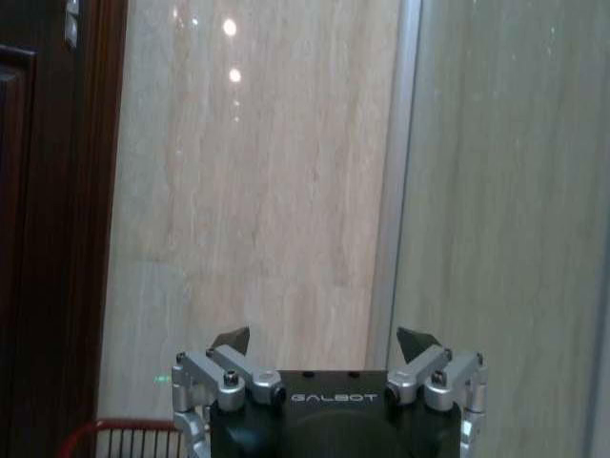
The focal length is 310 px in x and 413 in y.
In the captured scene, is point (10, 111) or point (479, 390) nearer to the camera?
point (479, 390)

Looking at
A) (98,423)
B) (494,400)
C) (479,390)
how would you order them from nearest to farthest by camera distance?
1. (479,390)
2. (98,423)
3. (494,400)

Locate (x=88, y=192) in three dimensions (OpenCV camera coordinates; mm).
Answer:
(-370, -52, 514)

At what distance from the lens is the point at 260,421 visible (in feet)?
0.379

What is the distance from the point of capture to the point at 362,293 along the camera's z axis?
64.0 cm

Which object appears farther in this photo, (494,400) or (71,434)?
(494,400)

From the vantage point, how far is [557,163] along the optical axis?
0.744m

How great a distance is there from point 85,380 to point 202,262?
0.238 metres

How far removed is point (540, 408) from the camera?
0.752m

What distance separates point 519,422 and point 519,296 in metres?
0.229

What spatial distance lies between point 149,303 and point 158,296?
1.9 centimetres

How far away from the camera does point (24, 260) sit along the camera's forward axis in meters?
0.603

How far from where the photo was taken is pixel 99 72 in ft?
1.679

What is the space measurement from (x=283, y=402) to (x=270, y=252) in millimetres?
478

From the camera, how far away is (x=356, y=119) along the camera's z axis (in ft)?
2.056

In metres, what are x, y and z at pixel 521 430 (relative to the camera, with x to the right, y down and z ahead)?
(0.513, 0.356, 0.743)

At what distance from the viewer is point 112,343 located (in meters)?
0.545

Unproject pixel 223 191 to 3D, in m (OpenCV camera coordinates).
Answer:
(-0.159, -0.060, 0.576)

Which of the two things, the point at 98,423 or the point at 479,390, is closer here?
the point at 479,390

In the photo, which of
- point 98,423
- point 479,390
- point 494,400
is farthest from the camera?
point 494,400

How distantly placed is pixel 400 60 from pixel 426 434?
0.621 metres

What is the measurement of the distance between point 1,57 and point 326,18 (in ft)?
2.023

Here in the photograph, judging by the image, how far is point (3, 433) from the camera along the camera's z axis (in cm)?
61.0
